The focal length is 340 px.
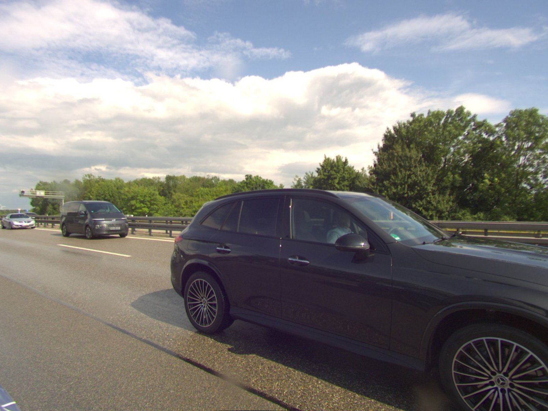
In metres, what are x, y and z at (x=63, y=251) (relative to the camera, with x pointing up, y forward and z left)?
(-1.60, 11.70, 7.47)

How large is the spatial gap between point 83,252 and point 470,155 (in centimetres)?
3618

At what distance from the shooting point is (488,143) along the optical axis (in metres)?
34.2

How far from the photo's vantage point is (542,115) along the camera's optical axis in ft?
103

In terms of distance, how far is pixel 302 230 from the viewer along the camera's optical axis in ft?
14.3

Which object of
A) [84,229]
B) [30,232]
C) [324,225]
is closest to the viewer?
[324,225]

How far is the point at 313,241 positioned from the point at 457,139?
3283 cm

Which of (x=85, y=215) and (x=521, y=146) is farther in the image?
(x=521, y=146)

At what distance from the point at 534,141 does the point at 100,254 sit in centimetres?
3500

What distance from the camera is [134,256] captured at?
406 inches

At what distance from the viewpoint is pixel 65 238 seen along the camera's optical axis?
57.9 feet

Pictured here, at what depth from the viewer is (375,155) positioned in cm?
3669

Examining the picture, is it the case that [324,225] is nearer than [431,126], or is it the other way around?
[324,225]

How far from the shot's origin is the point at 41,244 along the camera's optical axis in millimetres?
14580

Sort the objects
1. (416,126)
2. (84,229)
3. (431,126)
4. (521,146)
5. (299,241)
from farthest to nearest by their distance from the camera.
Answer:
(431,126) > (416,126) > (521,146) > (84,229) > (299,241)

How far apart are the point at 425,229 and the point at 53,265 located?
8.89 meters

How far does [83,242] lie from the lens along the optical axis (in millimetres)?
15654

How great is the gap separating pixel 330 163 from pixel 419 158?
34.4 ft

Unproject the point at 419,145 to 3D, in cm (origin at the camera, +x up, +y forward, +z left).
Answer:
(590, 3552, -1464)

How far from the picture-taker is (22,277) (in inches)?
280

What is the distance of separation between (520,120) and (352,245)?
3464 cm

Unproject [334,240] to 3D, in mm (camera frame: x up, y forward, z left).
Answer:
(-432, 4375, -756)

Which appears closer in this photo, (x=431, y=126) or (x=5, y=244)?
(x=5, y=244)
